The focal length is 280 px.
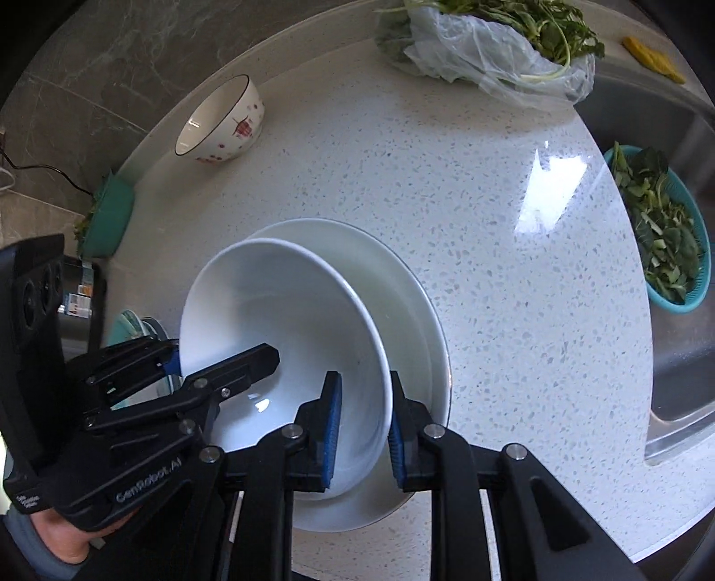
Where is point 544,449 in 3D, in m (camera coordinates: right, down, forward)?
(0.095, 0.072, 0.102)

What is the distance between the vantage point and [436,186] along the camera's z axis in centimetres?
14.4

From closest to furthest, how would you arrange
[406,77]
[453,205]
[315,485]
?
1. [315,485]
2. [453,205]
3. [406,77]

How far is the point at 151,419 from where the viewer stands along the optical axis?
0.08 m

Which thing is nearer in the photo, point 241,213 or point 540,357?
point 540,357

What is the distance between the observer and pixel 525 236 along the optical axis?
12.2cm

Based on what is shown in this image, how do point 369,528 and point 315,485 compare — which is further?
point 369,528

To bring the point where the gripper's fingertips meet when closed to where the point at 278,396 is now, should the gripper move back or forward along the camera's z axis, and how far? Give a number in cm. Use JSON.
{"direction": "forward", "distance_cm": 2.4}

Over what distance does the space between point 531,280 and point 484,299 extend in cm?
2.7

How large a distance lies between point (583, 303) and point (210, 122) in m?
0.36

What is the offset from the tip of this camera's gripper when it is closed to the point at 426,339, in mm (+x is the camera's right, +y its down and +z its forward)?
(31, -21, -1)

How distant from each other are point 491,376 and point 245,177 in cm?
24.4

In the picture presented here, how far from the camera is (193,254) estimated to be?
224mm

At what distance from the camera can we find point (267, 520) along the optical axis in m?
0.04

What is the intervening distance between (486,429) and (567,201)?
0.13 m

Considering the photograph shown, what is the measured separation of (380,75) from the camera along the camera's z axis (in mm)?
175

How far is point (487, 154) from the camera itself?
5.26 inches

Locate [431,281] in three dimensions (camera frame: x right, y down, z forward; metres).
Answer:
(0.038, -0.014, 0.139)

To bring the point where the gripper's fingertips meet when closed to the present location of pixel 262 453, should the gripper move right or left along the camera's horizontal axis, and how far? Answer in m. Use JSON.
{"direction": "left", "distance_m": 0.029}

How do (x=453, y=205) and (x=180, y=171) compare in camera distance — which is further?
(x=180, y=171)

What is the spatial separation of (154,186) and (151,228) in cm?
9.7

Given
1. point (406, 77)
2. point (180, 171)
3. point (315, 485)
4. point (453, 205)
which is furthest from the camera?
point (180, 171)

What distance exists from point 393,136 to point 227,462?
19.9 centimetres

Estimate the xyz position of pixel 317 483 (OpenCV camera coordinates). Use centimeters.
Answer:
(-1.2, 5.0, 6.5)

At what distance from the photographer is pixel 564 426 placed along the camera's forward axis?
100 mm

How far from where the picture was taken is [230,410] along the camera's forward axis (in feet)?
0.47

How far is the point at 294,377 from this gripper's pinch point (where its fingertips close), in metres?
0.05
